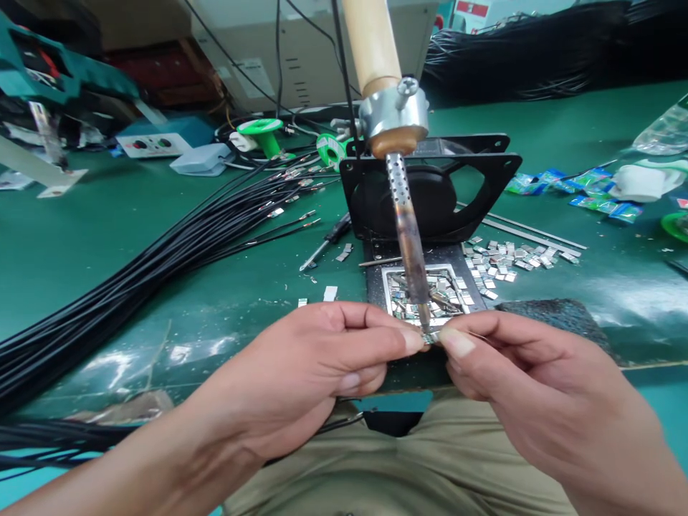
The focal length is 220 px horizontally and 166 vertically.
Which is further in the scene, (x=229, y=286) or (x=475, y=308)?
(x=229, y=286)

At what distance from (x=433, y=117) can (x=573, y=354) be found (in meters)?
0.617

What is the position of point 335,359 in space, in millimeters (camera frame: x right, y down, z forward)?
(-3, 67, 111)

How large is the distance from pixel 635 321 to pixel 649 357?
0.036m

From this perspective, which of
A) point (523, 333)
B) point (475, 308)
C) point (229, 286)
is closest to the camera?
point (523, 333)

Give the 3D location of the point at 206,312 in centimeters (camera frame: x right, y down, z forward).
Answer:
(-14.0, 7.6, 24.4)

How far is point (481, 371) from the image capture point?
0.112 metres

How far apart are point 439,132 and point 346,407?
800 mm

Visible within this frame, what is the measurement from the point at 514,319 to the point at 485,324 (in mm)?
17

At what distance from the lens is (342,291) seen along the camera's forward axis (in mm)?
232

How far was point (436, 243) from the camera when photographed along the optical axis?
0.242 metres

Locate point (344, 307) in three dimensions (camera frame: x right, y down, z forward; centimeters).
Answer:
(0.1, 4.7, 16.4)

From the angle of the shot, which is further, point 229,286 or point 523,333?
point 229,286

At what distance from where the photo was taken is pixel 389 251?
24.2cm

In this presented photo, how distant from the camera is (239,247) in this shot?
0.294 m

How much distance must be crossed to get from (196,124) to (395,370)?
2.098ft

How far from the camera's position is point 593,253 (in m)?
0.220

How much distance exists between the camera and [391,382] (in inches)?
6.89

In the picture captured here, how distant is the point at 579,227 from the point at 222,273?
42.3 cm

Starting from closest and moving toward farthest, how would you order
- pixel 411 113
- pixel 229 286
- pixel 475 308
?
pixel 411 113, pixel 475 308, pixel 229 286

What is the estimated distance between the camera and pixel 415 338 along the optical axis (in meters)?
0.133

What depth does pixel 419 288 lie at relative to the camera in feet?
0.419
